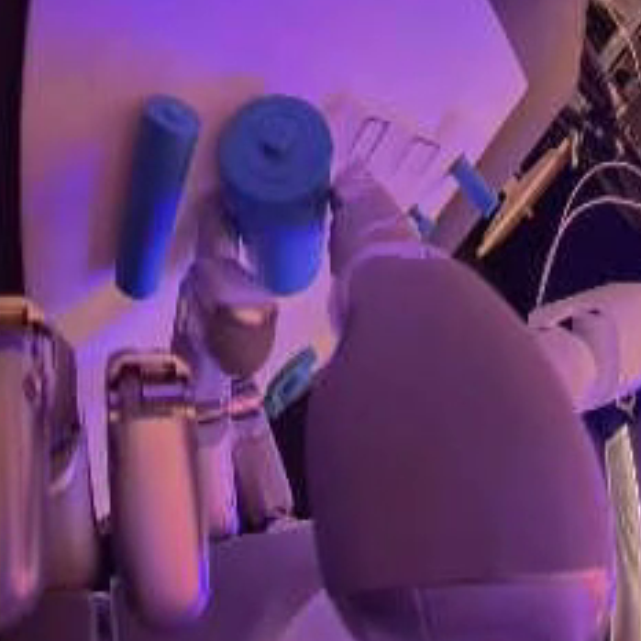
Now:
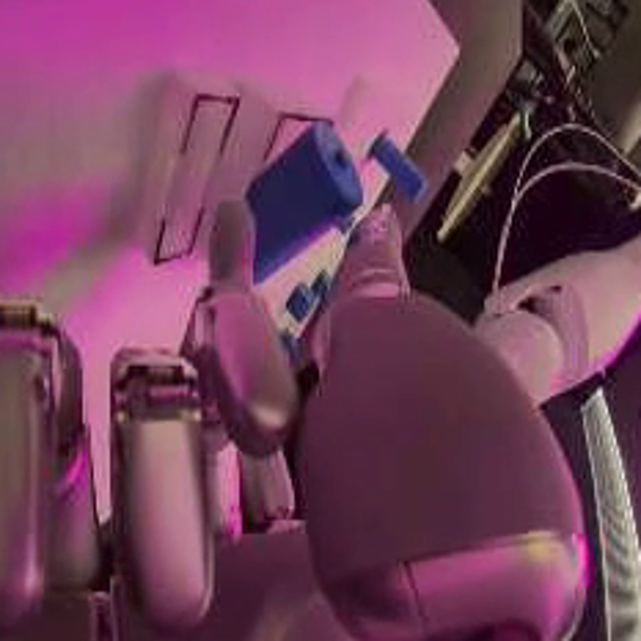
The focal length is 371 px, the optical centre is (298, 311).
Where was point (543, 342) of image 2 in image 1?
[578, 359]
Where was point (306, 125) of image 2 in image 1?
[425, 146]
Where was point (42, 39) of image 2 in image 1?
[277, 51]
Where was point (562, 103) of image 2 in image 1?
[611, 137]
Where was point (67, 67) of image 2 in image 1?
[285, 75]
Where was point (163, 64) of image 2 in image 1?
[340, 85]
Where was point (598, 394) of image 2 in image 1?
[623, 432]
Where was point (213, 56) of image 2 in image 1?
[369, 84]
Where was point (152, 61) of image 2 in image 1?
[334, 82]
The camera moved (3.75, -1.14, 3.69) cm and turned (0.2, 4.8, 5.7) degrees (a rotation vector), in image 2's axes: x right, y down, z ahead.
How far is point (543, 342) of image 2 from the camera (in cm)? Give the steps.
Match in image 1: (578, 359)
Lens distortion: too large to triangulate
Depth ≈ 31.6 cm
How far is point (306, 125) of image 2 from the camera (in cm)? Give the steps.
Match in image 1: (425, 146)
Lens distortion: too large to triangulate
Depth ≈ 13.5 cm
